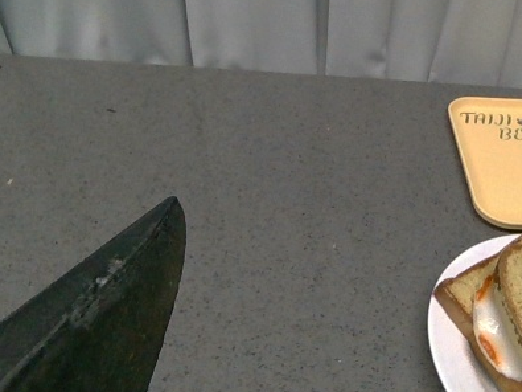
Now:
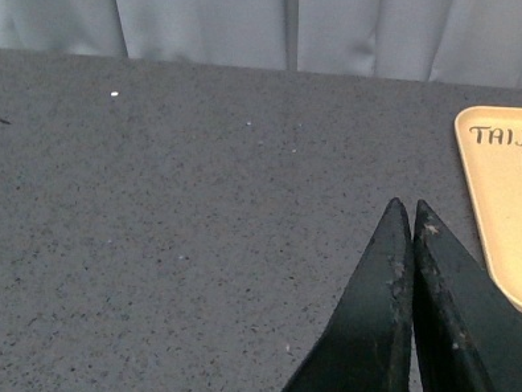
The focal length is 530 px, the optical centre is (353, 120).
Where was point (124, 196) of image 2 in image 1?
[208, 158]
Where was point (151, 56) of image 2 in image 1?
[210, 64]
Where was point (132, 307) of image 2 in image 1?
[225, 223]
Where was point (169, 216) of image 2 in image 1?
[242, 170]
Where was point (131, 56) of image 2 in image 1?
[195, 65]
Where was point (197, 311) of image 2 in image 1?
[270, 226]
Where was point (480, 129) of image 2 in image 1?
[467, 114]
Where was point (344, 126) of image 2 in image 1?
[364, 112]
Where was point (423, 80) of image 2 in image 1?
[424, 81]
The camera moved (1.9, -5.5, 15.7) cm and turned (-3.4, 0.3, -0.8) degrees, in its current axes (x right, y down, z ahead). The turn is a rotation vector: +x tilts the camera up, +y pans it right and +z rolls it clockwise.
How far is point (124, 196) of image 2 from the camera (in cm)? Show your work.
Same point in image 1: (208, 158)
Lens distortion: small
With the camera's turn undone = (208, 158) rotated by (3.4, -0.3, 0.8) degrees = (205, 124)
Disparity in x = 205 − 124 = 81 px
Pixels from centre = 205 − 353 = -148 px
Depth = (focal length × move right − pixels from centre × move ahead) ÷ disparity = (530 × 1.9 − (-148) × 15.7) ÷ 81 = (1007 − (-2323.6)) ÷ 81 = 3330.6 ÷ 81 = 41.1 cm
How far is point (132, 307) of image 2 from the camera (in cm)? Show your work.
Same point in image 1: (225, 223)
Lens distortion: small
With the camera's turn undone = (225, 223) rotated by (3.4, -0.3, 0.8) degrees = (222, 189)
Disparity in y = 189 − 307 = -118 px
Pixels from centre = 189 − 120 = 69 px
Depth = (focal length × move down − pixels from centre × move ahead) ÷ disparity = (530 × (-5.5) − 69 × 15.7) ÷ (-118) = (-2915 − 1083.3) ÷ (-118) = -3998.3 ÷ (-118) = 33.9 cm
